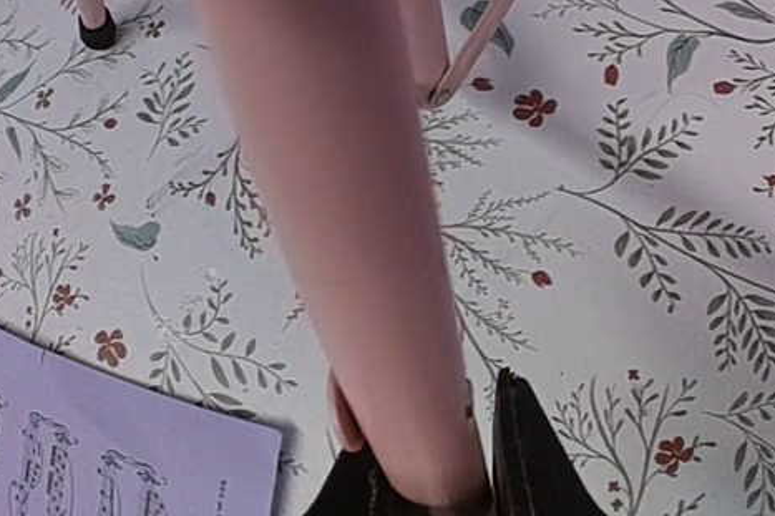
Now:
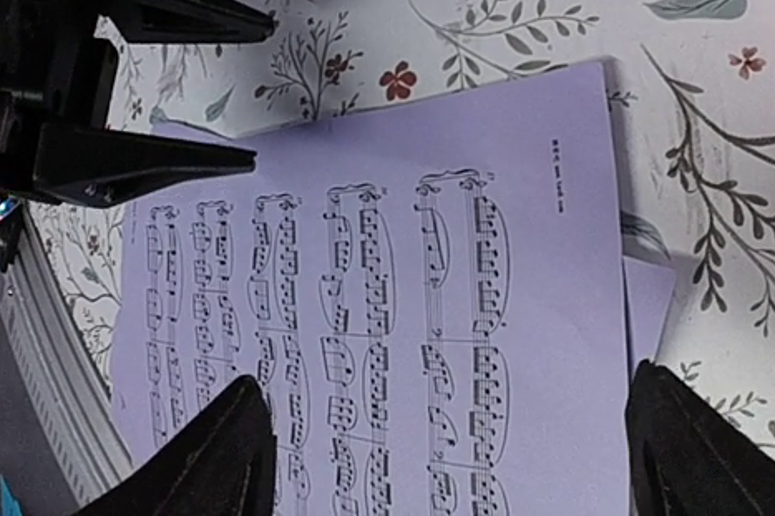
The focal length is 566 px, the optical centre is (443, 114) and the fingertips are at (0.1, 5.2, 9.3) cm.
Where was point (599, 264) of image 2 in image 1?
out of view
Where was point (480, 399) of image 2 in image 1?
out of view
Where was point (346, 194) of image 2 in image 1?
[44, 425]
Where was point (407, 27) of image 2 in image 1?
[132, 297]
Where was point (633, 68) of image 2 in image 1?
[311, 445]
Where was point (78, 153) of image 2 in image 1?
out of view
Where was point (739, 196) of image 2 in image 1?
out of view
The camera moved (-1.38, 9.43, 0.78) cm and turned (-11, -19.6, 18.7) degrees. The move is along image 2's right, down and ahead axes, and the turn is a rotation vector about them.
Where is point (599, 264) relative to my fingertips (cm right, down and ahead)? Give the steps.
Same point in image 1: out of view, so can't triangulate
Depth by eye ≈ 16.7 cm
Right of the camera ≈ 4.8 cm
Down from the camera ≈ 4.7 cm
From the fingertips = (right, down, depth) − fingertips = (4.8, 4.7, 16.7) − (0.1, 5.2, 9.3) = (4.7, -0.5, 7.4) cm
Between the fingers? no
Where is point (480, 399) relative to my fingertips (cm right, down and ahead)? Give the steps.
Same point in image 1: out of view, so can't triangulate
Depth by eye ≈ 18.0 cm
Right of the camera ≈ 1.3 cm
Down from the camera ≈ 9.9 cm
From the fingertips = (right, down, depth) − fingertips = (1.3, 9.9, 18.0) − (0.1, 5.2, 9.3) = (1.2, 4.7, 8.7) cm
Between the fingers? no
